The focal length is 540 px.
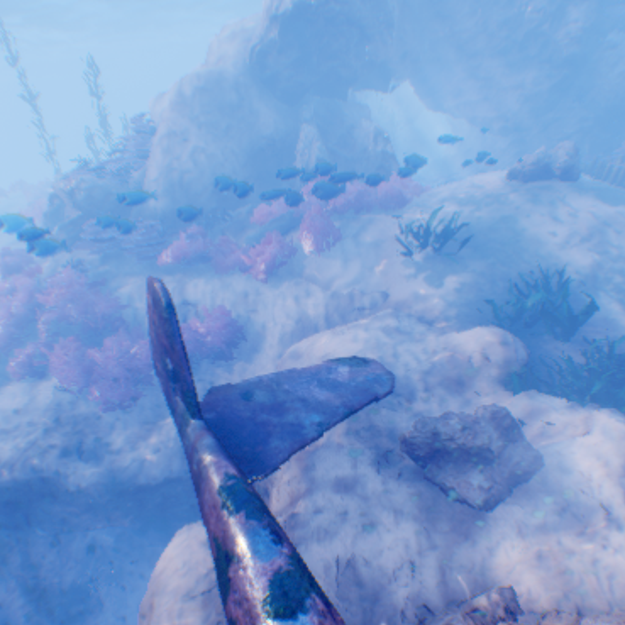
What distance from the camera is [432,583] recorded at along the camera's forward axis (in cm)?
555

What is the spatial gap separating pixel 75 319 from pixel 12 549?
19.5 ft

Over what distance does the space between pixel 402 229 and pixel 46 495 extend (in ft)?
34.4

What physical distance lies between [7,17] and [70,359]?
38.7 meters

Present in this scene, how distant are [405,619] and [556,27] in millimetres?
20619

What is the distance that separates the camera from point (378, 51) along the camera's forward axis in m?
19.6

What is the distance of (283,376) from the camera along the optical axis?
694cm

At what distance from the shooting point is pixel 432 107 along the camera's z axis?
25947 millimetres

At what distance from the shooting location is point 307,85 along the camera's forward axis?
1962 cm

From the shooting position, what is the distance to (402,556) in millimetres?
5919

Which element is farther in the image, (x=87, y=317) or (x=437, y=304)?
(x=87, y=317)

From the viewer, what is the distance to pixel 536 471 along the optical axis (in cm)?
686

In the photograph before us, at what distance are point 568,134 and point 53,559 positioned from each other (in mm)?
21291

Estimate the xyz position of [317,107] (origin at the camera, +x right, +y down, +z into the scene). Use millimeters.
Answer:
(182, -7000, 19893)

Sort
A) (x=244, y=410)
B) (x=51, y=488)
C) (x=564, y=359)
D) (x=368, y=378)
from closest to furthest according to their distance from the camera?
(x=244, y=410), (x=368, y=378), (x=564, y=359), (x=51, y=488)

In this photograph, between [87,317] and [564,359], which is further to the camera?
[87,317]

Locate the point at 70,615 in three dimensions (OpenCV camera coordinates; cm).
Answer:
(-614, 770, 1295)

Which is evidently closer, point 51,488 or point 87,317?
point 51,488

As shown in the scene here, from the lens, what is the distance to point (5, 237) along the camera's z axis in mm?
21685

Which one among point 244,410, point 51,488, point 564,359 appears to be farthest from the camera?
point 51,488

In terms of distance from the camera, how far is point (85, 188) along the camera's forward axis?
1740cm

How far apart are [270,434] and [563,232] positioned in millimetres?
10037

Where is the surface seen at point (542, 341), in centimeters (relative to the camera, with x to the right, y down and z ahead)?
(447, 61, 1049)
